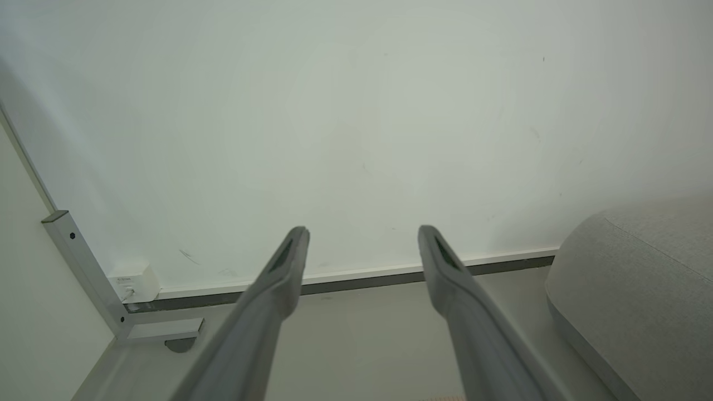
what's the real distance the surface at (191,67) to the surface at (441,122)
Give it in inches.
21.0
Which would the camera see as farther away: the surface at (216,304) or the surface at (593,65)?
surface at (216,304)
Please estimate how far the surface at (216,304) lies from the surface at (593,65). Give it in inches.
44.8
From this vantage point, how far off is the surface at (147,189), in inches?
24.0
Work out how much farther the surface at (441,122) lies from the camera than the surface at (191,67) does. Give it in inches.
4.1
